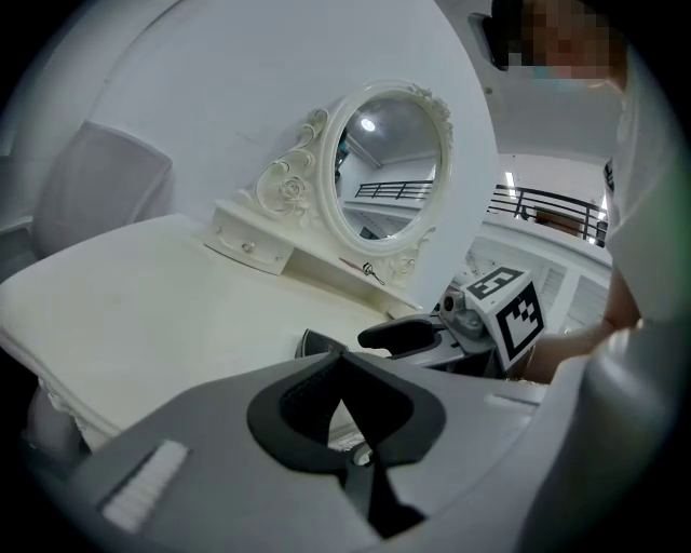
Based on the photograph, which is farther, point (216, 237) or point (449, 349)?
point (216, 237)

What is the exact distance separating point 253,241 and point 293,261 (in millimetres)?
152

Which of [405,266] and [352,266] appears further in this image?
[405,266]

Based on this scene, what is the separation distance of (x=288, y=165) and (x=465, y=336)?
0.470m

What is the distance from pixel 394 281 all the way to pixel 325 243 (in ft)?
1.155

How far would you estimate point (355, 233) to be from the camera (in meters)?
0.501

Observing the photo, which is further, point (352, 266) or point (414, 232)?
point (414, 232)

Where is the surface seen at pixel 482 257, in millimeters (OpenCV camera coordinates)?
(3437, -431, 3326)

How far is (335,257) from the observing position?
48.3 cm

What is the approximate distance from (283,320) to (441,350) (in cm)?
20.1

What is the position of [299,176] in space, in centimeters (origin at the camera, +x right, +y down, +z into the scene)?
(-11.1, -25.1, 37.1)

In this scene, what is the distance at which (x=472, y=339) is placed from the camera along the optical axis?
119mm

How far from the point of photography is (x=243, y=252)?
0.282m

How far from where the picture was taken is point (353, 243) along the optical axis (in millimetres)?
506

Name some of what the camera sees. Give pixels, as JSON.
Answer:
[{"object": "oval mirror", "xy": [388, 174]}]

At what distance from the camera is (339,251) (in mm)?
508

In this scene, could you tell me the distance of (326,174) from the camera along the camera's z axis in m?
0.394

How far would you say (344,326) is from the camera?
0.322 metres
